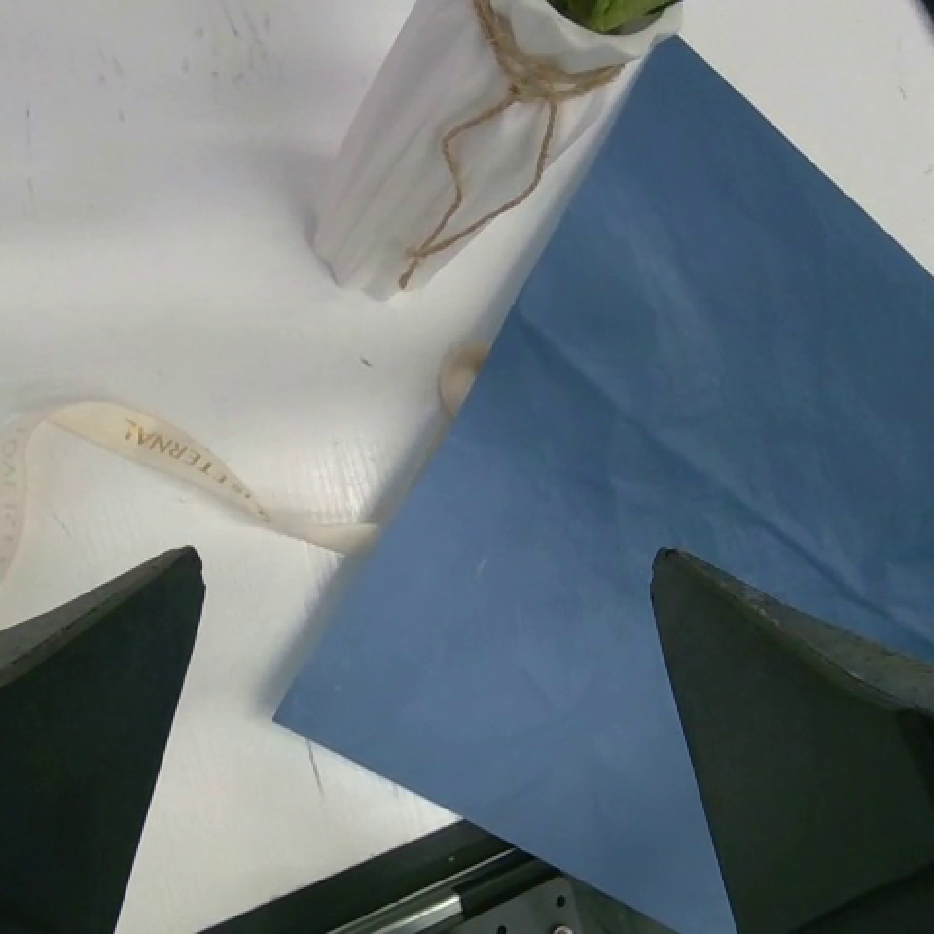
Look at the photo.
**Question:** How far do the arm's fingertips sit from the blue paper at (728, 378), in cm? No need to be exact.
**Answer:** 44 cm

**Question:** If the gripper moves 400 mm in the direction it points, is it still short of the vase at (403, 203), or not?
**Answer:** no

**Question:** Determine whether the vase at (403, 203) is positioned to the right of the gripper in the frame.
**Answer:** no

